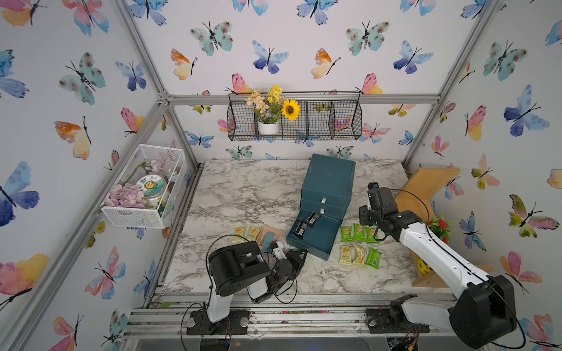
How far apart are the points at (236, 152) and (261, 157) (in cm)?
14.0
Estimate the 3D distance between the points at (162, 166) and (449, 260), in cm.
89.8
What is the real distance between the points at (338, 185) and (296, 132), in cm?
41.8
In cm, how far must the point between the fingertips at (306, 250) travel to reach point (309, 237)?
7.8
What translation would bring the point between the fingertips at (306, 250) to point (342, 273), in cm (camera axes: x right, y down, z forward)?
14.1, 8.0, -2.5
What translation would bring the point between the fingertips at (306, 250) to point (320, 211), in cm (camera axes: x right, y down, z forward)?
6.1, -15.7, 1.7
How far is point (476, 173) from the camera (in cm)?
79.1
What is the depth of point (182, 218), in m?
1.05
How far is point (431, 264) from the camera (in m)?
0.50
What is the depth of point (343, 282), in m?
0.84
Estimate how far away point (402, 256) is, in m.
0.90
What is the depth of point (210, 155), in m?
1.23
